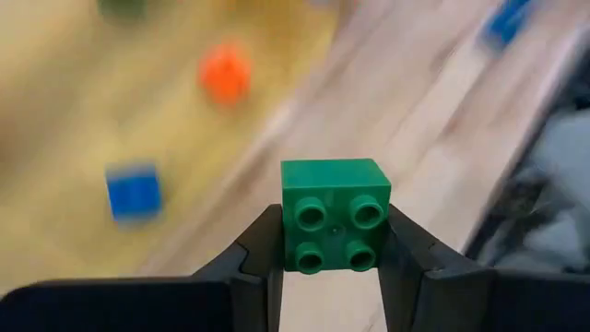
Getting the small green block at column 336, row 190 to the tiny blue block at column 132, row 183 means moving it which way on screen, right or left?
left
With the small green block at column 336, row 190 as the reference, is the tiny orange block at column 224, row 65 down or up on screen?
up
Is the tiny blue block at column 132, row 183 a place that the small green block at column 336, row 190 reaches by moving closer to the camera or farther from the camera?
farther
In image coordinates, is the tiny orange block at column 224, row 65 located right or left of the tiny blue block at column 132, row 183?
right
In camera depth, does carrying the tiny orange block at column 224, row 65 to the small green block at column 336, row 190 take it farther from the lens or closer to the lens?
closer
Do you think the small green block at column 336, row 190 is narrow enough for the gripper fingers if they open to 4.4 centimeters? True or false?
true
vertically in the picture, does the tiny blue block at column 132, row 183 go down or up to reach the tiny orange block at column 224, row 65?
up
